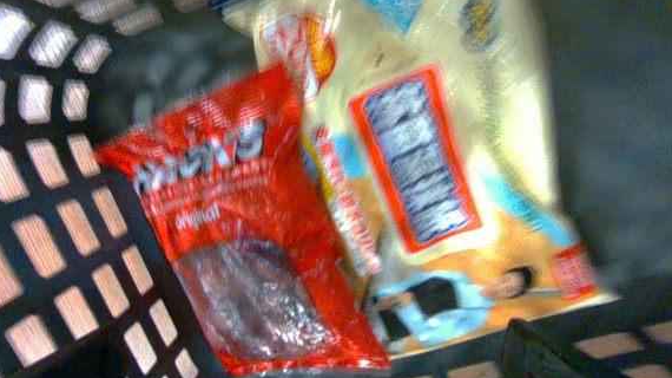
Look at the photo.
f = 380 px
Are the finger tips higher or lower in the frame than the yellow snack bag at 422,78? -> The finger tips are lower in the frame.
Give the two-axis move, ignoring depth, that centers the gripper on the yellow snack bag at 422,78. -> It needs 47 millimetres right and 49 millimetres up.
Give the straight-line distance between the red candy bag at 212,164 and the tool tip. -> It's 115 millimetres.
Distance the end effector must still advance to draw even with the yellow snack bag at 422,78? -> Around 104 millimetres to go.
